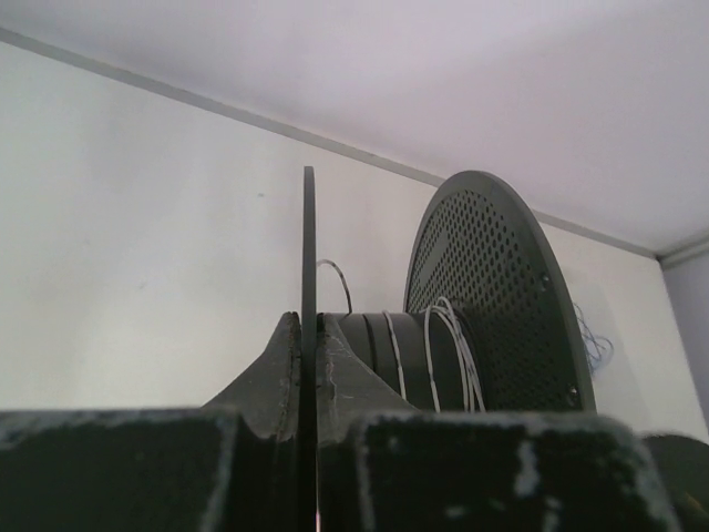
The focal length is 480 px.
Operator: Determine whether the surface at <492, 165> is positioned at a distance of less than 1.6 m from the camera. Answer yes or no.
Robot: Yes
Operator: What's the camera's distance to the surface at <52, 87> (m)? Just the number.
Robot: 0.512
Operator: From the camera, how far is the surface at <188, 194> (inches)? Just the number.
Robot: 21.2
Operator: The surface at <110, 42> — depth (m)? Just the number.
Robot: 0.542
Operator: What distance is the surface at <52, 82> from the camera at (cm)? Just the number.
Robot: 51.3
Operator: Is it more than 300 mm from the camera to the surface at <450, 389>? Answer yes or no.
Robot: No
